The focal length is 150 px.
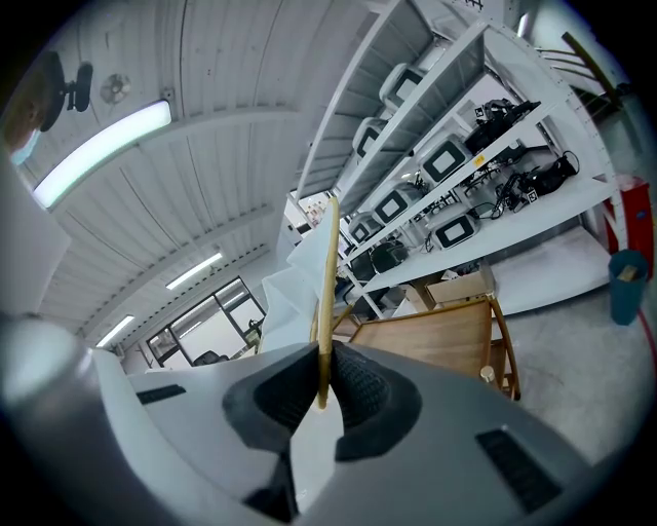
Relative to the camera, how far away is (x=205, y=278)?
11.763 ft

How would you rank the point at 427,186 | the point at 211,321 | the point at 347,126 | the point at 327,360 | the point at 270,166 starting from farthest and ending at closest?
the point at 211,321
the point at 270,166
the point at 347,126
the point at 427,186
the point at 327,360

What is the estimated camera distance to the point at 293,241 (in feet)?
16.299

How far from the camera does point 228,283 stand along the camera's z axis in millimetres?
3889

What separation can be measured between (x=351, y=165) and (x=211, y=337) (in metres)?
4.908

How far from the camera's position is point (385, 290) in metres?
1.819

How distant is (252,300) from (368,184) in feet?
13.875

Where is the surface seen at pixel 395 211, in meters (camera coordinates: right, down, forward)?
(0.467, -0.390, 0.983)

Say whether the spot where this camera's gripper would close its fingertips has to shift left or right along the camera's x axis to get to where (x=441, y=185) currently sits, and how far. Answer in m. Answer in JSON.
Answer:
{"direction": "right", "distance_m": 0.573}

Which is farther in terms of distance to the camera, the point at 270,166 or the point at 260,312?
the point at 260,312

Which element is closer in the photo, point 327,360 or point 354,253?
point 327,360

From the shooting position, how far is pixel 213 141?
1155mm

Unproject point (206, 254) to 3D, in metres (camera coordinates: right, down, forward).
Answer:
(-2.560, -0.289, 2.807)

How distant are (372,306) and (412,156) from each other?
1.498m

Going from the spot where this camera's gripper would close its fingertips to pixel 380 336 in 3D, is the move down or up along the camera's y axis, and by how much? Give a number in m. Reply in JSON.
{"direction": "down", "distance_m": 0.247}

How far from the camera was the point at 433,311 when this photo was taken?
481 millimetres

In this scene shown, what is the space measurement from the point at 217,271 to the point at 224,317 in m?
1.295

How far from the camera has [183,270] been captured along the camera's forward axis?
101.51 inches

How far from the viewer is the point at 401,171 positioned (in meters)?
1.213

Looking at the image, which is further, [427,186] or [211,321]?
[211,321]

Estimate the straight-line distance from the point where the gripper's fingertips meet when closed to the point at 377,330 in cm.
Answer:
67.9

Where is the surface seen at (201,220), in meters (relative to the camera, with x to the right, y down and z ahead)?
(-1.985, -0.750, 2.003)

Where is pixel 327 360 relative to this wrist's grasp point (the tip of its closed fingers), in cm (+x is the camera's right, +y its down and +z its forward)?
(0.7, 0.8, -1.2)

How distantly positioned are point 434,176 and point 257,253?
14.920 feet

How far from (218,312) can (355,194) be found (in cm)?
447.8

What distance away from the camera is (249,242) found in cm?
381.0

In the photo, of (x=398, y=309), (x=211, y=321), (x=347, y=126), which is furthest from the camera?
(x=211, y=321)
